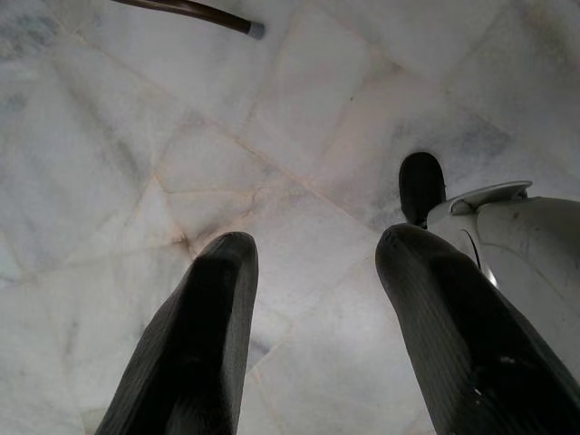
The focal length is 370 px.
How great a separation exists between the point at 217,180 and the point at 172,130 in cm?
13.0

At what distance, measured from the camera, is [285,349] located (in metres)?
0.708

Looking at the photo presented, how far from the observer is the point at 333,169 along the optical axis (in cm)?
65.2

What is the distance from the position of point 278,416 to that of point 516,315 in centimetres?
77.2

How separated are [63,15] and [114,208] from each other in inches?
15.58

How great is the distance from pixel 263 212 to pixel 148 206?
23.6 cm

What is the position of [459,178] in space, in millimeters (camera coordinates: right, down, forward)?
(285, -64, 620)

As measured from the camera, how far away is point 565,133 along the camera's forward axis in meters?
0.588

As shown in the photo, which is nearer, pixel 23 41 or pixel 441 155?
pixel 441 155

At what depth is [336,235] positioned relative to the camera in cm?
66.4

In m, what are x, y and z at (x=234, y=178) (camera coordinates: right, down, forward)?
(-0.108, -0.068, 0.685)

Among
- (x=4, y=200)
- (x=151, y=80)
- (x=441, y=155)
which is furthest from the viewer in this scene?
(x=4, y=200)

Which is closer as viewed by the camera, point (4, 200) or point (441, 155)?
point (441, 155)

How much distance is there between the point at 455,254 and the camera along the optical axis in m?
0.076

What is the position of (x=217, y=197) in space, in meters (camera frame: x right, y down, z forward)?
(-0.142, -0.035, 0.695)

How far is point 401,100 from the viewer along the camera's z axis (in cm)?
62.1

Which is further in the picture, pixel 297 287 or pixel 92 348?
pixel 92 348

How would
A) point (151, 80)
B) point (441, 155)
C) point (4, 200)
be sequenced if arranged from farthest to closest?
point (4, 200) → point (151, 80) → point (441, 155)

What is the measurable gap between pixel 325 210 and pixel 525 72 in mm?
397

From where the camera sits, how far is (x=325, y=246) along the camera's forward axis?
0.669 meters

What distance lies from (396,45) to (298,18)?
0.176 m

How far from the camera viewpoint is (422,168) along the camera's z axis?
610 millimetres

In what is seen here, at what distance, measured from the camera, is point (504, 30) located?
0.589 m
